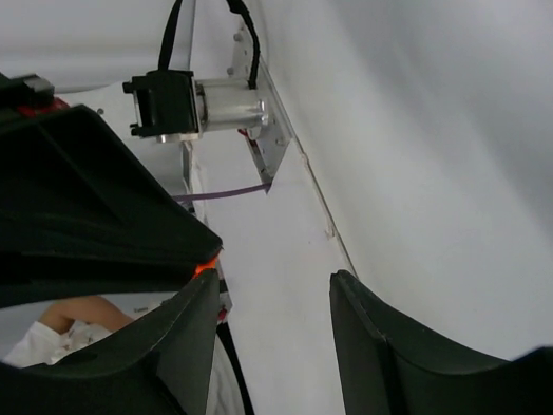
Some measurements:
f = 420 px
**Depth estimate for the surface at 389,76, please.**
The depth is 31.6 cm.

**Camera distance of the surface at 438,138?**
The surface at 438,138 sits about 28.0 cm away.

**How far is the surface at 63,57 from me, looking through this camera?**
Maybe 80.2 cm.

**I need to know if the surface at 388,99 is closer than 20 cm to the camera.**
No

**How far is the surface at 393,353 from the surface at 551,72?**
19.7 cm

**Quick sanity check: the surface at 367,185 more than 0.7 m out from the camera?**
No

